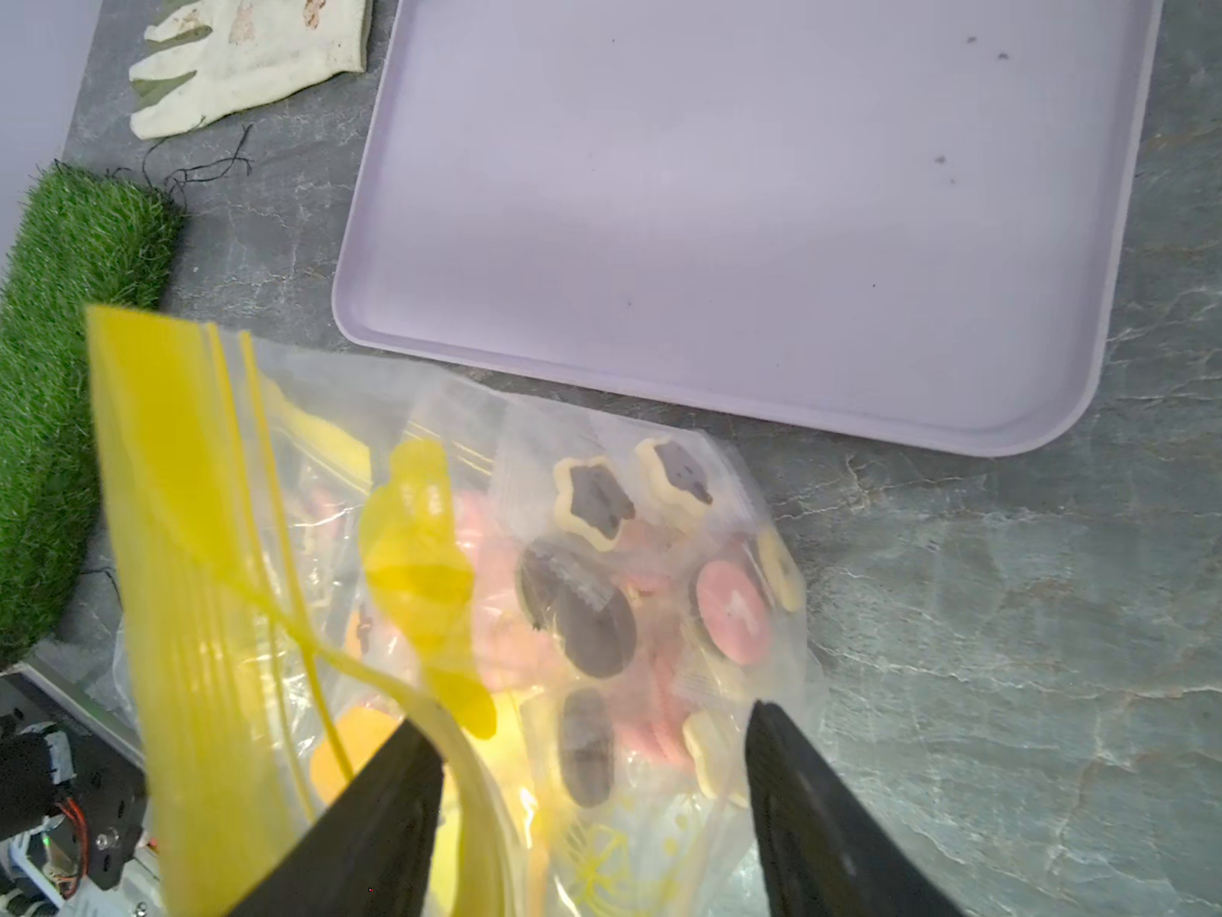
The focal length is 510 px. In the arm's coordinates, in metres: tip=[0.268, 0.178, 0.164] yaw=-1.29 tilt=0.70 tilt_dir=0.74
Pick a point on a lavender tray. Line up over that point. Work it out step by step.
Lavender tray: pixel (727, 199)
Going straight down, the gripper lands at: (707, 616)
Gap right in the image: about 0.015 m
Gap up in the image: about 0.186 m
Image right, in the arm's axes = (cos(yaw), sin(yaw)) = (cos(-1.29), sin(-1.29)) = (0.277, -0.961)
Image up, in the arm's axes = (-sin(yaw), cos(yaw)) = (0.961, 0.277)
Move = gap right * image right + gap up * image up = 0.015 * (0.277, -0.961) + 0.186 * (0.961, 0.277) = (0.183, 0.037) m
New position = tip + move = (0.268, 0.178) + (0.183, 0.037) = (0.451, 0.215) m
Length of the move = sqrt(0.183^2 + 0.037^2) = 0.187 m
Already lined up (within 0.02 m)? 0.187 >= 0.02, so no
